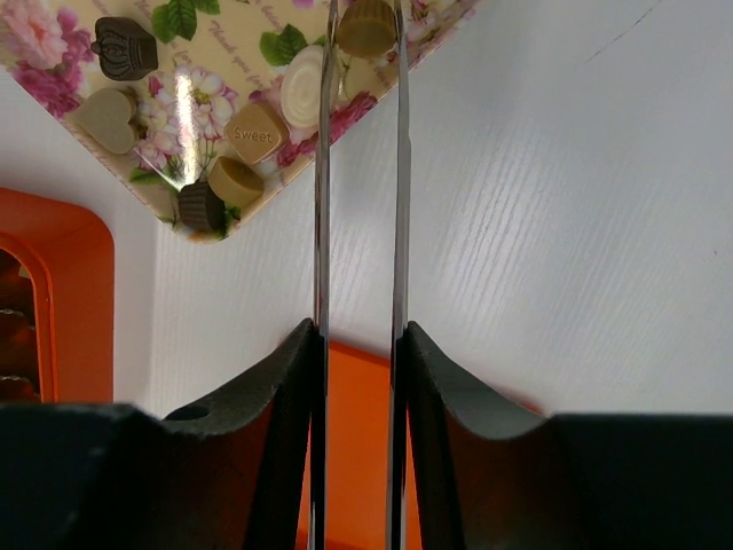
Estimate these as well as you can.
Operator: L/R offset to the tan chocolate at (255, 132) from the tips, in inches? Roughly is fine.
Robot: left 2 inches
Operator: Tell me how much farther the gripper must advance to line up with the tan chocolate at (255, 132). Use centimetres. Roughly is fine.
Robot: 11 centimetres
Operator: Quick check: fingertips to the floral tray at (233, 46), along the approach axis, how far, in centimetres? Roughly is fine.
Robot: 13 centimetres
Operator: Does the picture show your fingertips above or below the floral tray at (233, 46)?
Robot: below
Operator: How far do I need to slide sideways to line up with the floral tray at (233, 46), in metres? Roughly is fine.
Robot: left 0.06 metres
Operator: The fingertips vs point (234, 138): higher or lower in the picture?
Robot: lower
